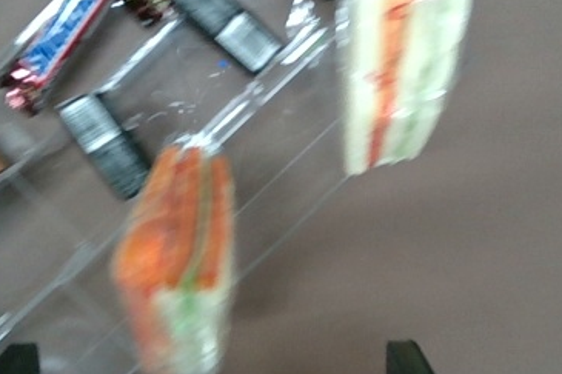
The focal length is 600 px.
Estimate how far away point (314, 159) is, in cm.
52.3
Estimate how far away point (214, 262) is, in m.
0.280
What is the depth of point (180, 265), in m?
0.282
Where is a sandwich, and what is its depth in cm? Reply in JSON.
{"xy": [177, 273], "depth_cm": 27.9}
